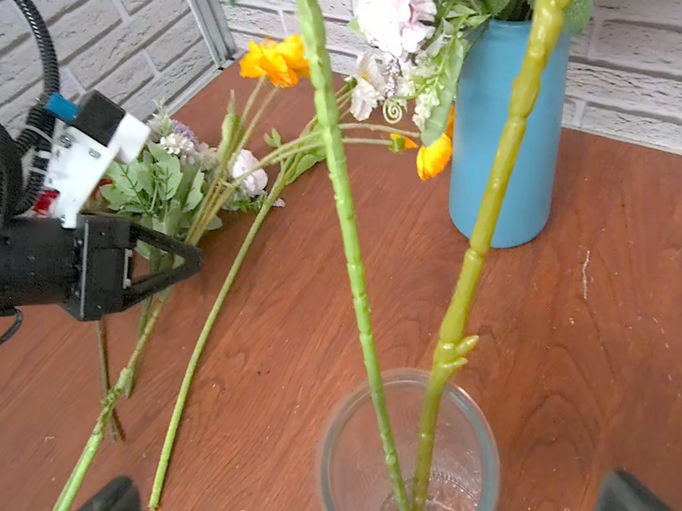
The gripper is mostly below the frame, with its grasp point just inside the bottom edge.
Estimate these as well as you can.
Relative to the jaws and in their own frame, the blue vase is 0.09 m to the right, 0.04 m up and 0.27 m forward.
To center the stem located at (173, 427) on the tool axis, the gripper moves 0.16 m to the left and 0.23 m down.
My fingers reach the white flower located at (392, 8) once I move 0.02 m to the right, 0.08 m up and 0.21 m forward.
